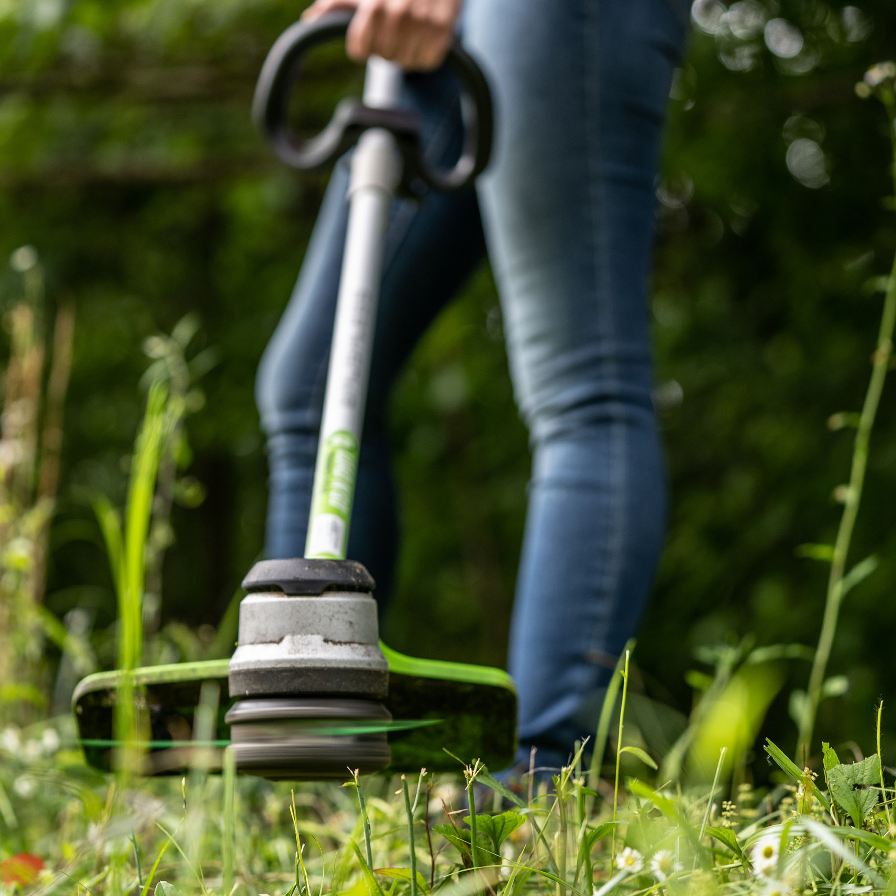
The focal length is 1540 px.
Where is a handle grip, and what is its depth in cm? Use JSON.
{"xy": [366, 116], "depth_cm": 128.6}
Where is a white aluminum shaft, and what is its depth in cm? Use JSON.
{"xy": [355, 322], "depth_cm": 119.7}
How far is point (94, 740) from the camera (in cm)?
110.1
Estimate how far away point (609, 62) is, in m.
1.345
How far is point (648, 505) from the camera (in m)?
1.310
